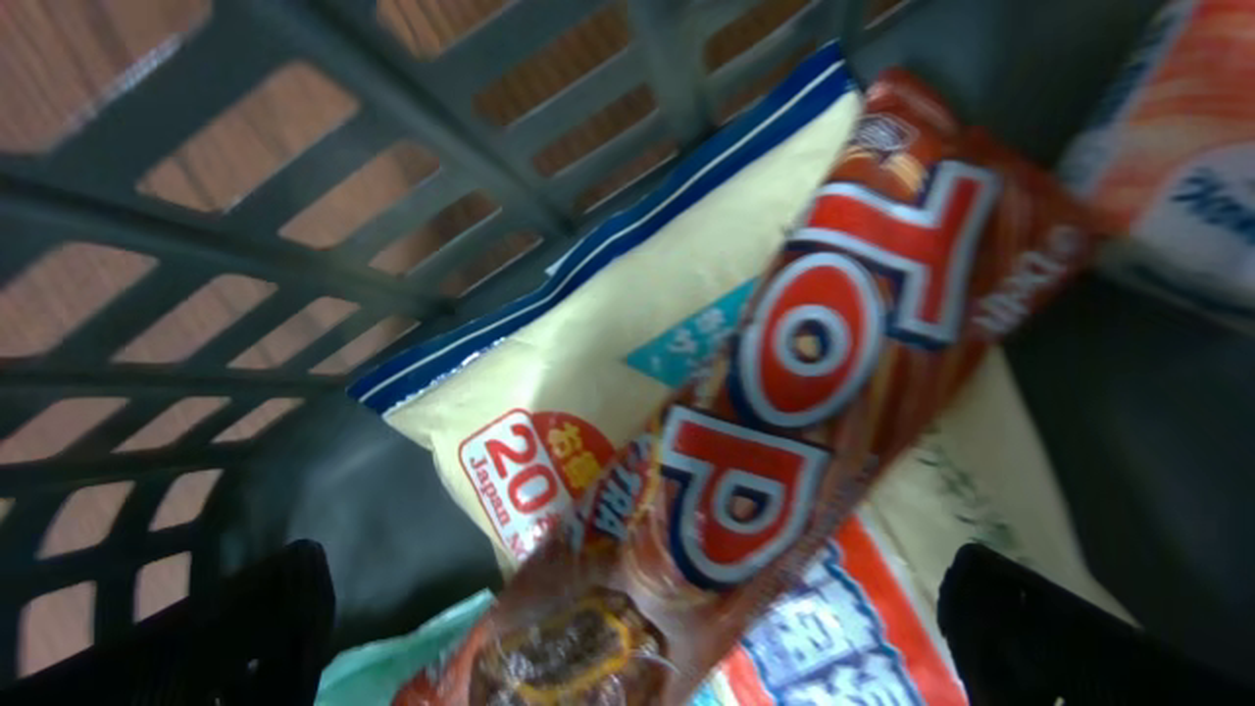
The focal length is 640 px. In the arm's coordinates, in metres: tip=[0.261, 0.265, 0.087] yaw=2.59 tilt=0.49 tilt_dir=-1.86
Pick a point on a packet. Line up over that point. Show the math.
Packet: at (699, 526)
Spot straight below the gripper: (645, 537)
Error right in the picture ≈ 0.011 m
Error up in the picture ≈ 0.002 m
Picture right, in the arm's axes = (cos(yaw), sin(yaw)) = (cos(2.59), sin(2.59)) = (-0.852, 0.524)
Picture up, in the arm's axes = (-sin(yaw), cos(yaw)) = (-0.524, -0.852)
Move = error right × picture right + error up × picture up = 0.011 × (-0.852, 0.524) + 0.002 × (-0.524, -0.852) = (-0.010, 0.004) m
New position = tip + move = (0.261, 0.265) + (-0.010, 0.004) = (0.251, 0.269) m
Length of the move = √((-0.010)² + 0.004²) = 0.011 m
Lined up before the move (within 0.02 m)? 0.011 < 0.02, so yes
